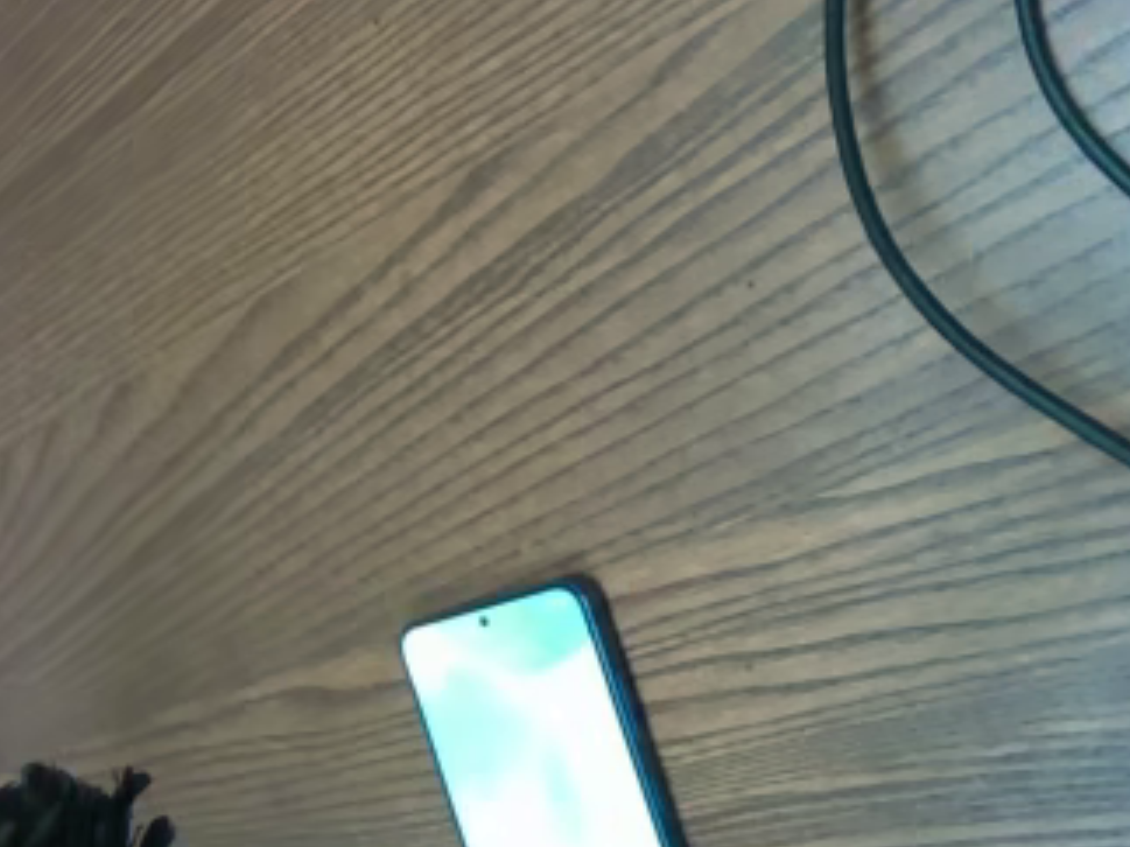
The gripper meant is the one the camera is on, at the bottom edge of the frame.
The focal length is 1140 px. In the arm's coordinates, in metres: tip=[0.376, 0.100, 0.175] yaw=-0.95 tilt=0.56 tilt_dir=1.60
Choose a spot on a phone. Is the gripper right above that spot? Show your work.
Phone: at (519, 670)
Spot straight below the gripper: (1062, 479)
Gap right in the picture ~ -0.147 m
Gap up in the picture ~ -0.067 m
Picture right, in the arm's axes = (cos(yaw), sin(yaw)) = (cos(-0.95), sin(-0.95)) = (0.582, -0.813)
Picture up, in the arm's axes = (-sin(yaw), cos(yaw)) = (0.813, 0.582)
Move = gap right * picture right + gap up * picture up = -0.147 * (0.582, -0.813) + (-0.067) * (0.813, 0.582) = (-0.140, 0.081) m
Goal = tip + move = (0.376, 0.100) + (-0.140, 0.081) = (0.236, 0.181) m
Distance to move = sqrt((-0.140)**2 + 0.081**2) = 0.162 m
Lined up (within 0.02 m)? 0.162 >= 0.02, so no
